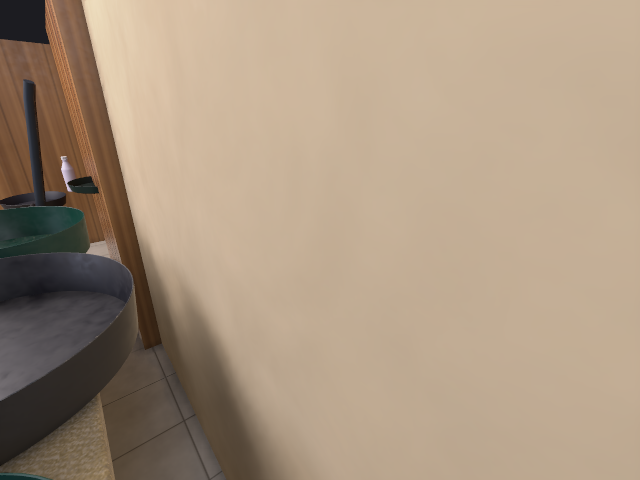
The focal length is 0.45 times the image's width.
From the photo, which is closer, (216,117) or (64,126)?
(216,117)

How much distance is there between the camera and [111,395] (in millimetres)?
1469

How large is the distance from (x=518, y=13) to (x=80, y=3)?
160.1cm

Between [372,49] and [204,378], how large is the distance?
107.9cm

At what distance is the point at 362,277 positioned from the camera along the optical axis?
0.281m

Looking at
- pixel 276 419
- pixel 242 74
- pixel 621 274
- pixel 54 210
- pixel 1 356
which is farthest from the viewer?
pixel 54 210

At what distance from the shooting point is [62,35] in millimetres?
1135

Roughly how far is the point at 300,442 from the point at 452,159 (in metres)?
0.498

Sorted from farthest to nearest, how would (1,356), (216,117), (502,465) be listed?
1. (1,356)
2. (216,117)
3. (502,465)

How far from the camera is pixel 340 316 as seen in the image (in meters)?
0.323

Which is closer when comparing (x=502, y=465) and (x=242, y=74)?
(x=502, y=465)

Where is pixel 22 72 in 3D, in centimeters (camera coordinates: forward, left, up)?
(237.3, 231.8, 130.5)

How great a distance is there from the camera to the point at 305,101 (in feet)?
0.936

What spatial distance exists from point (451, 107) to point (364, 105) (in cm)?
7.1

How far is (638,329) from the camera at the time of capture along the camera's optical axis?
141mm

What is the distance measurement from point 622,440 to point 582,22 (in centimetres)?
20.2

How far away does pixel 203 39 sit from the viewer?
42.1 cm

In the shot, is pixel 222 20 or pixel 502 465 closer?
pixel 502 465

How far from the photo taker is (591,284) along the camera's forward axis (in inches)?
5.93

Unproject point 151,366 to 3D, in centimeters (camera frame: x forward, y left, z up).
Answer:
(163.6, 90.5, -68.0)

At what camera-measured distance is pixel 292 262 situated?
37.5cm

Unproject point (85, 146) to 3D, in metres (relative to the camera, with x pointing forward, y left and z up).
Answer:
(1.574, 1.212, 0.483)

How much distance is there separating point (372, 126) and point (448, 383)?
0.672 ft
